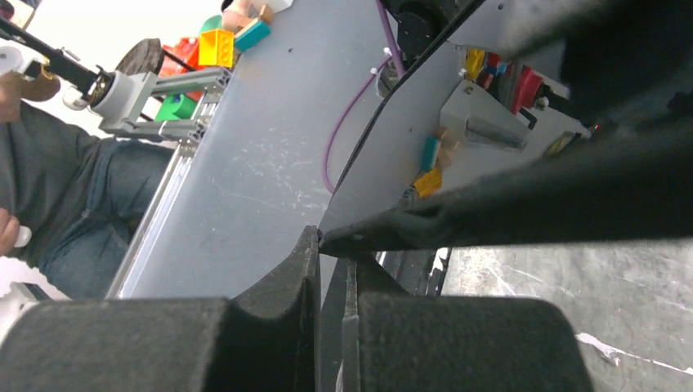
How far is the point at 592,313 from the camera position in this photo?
0.261 m

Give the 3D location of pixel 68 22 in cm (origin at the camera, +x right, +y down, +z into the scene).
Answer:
(-152.3, -92.0, 187.6)

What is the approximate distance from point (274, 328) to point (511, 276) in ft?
0.945

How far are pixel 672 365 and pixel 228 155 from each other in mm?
577

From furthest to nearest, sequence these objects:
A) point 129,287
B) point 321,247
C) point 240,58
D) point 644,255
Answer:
point 240,58, point 129,287, point 644,255, point 321,247

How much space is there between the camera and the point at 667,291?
0.244 meters

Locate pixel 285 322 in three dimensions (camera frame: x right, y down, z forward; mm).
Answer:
(-12, 23, 64)

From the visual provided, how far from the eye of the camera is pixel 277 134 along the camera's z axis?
0.539 meters

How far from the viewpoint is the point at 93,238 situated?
926mm

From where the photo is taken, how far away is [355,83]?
0.489 meters

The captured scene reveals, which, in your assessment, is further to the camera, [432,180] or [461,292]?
[461,292]

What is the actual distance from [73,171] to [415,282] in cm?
101.6

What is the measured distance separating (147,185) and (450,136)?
3.167 feet

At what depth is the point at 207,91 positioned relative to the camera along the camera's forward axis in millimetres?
710

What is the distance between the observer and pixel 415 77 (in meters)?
0.137

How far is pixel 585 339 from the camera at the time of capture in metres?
0.031

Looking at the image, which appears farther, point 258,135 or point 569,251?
point 258,135
